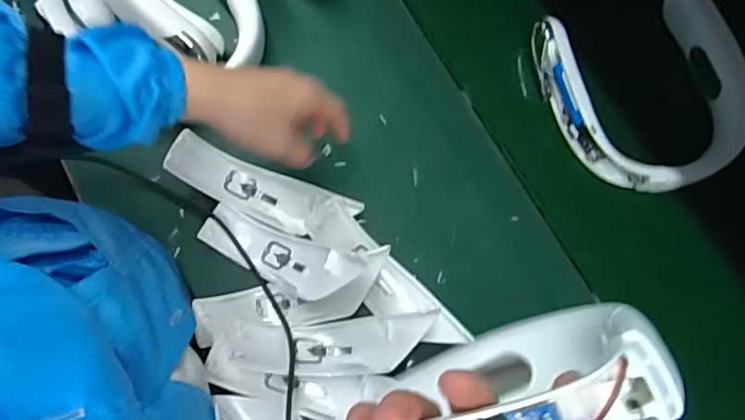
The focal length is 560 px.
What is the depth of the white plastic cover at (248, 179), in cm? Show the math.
Opposite edges: (174, 138), (356, 215)
Physical span: about 18.6 cm
Span in the image = sqrt((356 - 174)^2 + (215 - 138)^2) = 198 px
Depth = focal length * physical span / span in the image = 560 * 18.6 / 198 = 52.6 cm
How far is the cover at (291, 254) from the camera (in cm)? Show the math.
Opposite edges: (201, 227), (350, 282)
Physical span: about 14.3 cm
Span in the image = sqrt((350 - 201)^2 + (282 - 227)^2) = 159 px
Depth = focal length * physical span / span in the image = 560 * 14.3 / 159 = 50.4 cm
